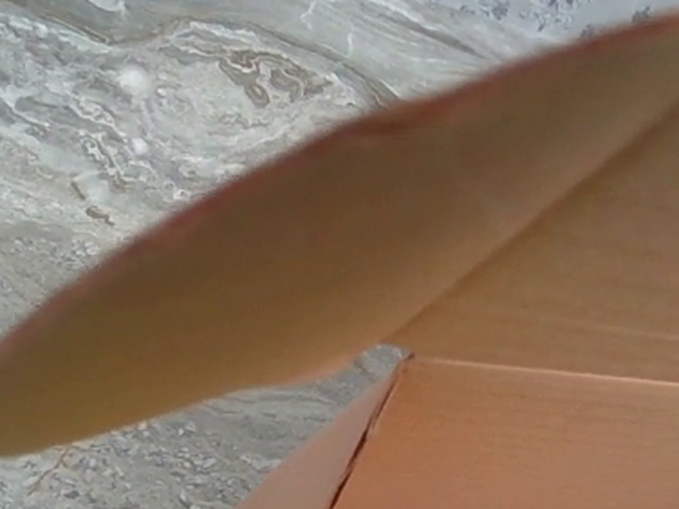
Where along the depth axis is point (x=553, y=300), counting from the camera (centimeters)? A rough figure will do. 7 cm
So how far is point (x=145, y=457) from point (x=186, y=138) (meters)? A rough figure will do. 0.15 m
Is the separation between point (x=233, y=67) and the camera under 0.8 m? Yep
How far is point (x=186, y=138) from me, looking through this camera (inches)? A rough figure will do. 12 in
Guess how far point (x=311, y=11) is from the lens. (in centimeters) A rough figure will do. 41 cm
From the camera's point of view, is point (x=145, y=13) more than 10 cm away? Yep
